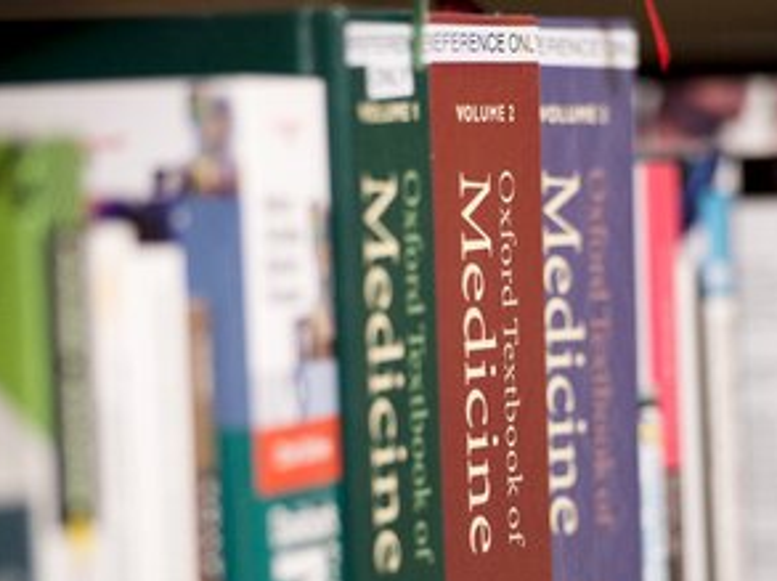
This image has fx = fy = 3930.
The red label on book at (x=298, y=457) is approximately 0.03 metres in width.
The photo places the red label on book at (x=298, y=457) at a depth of 1.22 metres.
